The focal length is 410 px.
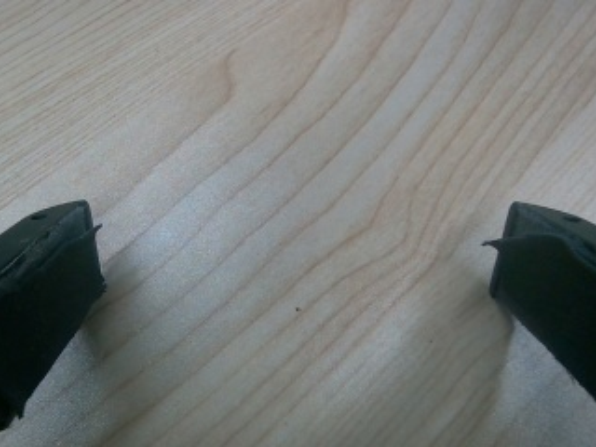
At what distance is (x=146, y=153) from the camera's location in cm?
10.6

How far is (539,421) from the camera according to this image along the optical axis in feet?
0.292

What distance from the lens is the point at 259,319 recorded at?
0.302ft

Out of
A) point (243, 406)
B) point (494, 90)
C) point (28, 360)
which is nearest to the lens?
point (28, 360)

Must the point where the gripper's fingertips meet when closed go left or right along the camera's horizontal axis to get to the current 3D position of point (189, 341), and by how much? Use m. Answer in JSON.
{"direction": "left", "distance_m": 0.020}

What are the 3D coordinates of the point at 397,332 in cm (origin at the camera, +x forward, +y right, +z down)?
(9.4, 2.2, 2.5)

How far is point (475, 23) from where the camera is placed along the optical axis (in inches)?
5.27

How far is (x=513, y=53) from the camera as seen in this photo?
13.0cm

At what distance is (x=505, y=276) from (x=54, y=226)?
0.088 m

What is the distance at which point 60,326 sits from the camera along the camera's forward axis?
0.068 metres

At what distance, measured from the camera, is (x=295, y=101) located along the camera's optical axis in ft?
0.382

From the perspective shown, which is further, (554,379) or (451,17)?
(451,17)

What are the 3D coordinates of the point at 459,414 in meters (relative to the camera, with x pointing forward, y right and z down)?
(0.088, 0.034, 0.040)

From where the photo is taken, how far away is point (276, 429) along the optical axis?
8.4 centimetres

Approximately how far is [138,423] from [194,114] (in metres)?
0.079

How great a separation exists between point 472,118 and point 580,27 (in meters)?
0.056

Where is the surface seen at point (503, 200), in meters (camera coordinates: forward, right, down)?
(0.109, 0.053, -0.006)

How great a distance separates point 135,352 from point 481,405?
0.249ft

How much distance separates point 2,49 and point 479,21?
15.0 centimetres

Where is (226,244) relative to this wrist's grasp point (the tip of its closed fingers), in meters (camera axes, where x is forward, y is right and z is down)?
(-0.010, -0.013, 0.010)

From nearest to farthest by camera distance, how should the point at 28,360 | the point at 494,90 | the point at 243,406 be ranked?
the point at 28,360, the point at 243,406, the point at 494,90

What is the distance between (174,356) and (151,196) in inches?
1.59

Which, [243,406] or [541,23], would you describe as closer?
[243,406]

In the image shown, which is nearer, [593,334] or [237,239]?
[593,334]

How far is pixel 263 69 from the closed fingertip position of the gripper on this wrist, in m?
0.043

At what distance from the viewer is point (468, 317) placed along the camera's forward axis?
9.6 centimetres

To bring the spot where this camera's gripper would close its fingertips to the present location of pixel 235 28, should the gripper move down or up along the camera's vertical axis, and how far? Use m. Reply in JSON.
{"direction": "up", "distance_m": 0.057}
